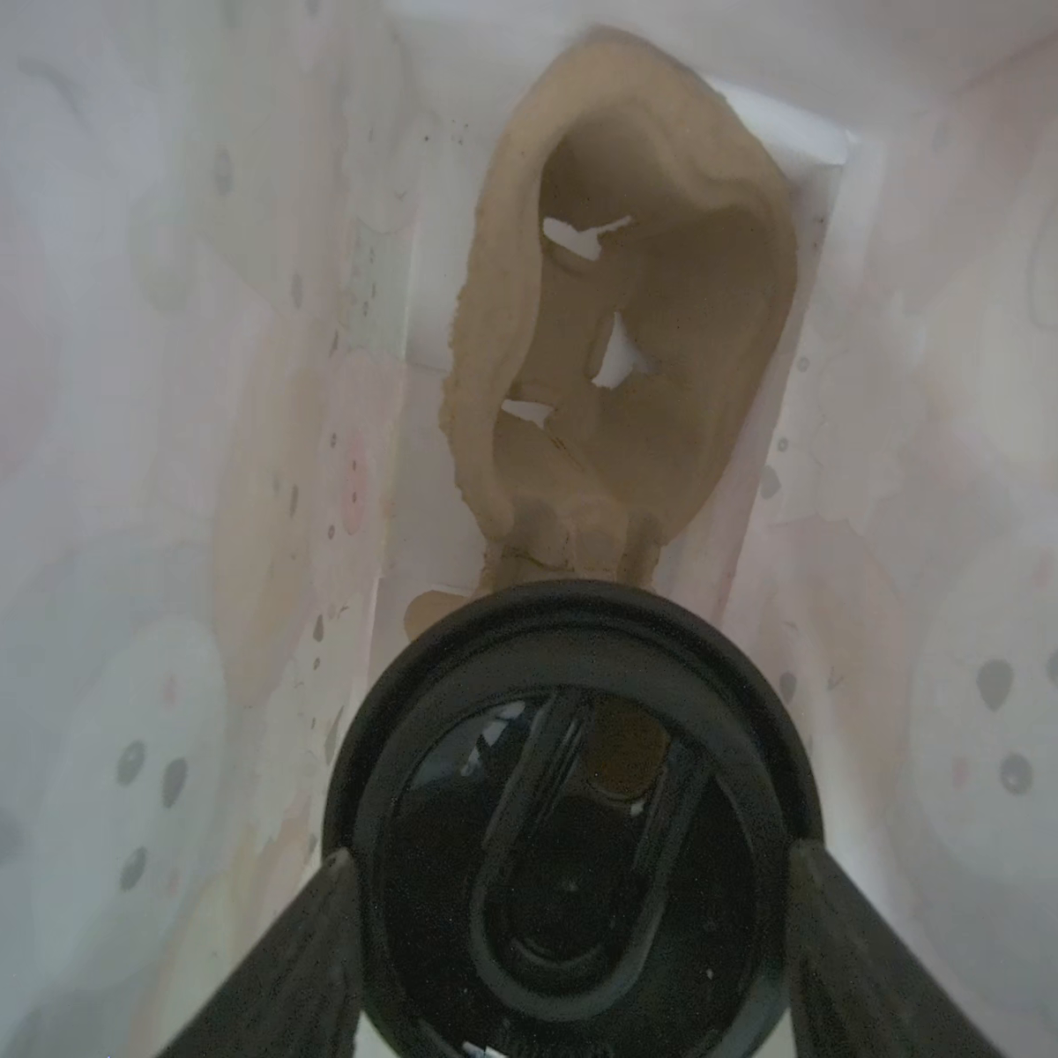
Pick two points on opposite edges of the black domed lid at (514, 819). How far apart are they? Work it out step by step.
True size ≈ 7.5 cm
Edges: (325, 819), (820, 819)
Size in pixels = 820 - 325 = 495 px
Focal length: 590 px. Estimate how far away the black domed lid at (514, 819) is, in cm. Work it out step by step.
Depth = focal length × true size / size in pixels = 590 × 7.5 / 495 = 8.9 cm
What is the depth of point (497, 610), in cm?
9.4
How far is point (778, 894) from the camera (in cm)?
8.4
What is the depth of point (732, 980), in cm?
8.7
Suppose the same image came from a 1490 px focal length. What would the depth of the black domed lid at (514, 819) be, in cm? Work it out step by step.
Depth = focal length × true size / size in pixels = 1490 × 7.5 / 495 = 22.6 cm
